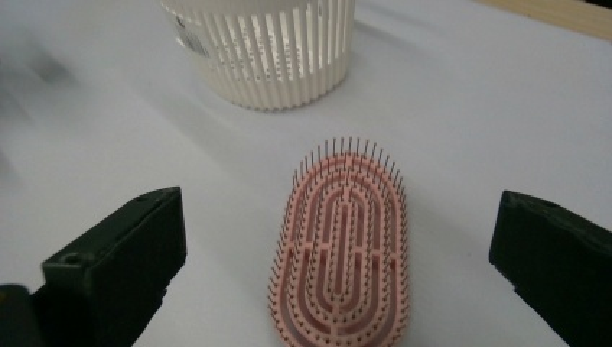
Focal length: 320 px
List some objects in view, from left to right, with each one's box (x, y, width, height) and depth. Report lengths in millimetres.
white plastic basket: [160, 0, 195, 110]; 201 mm
pink hair brush: [268, 137, 142, 210]; 171 mm

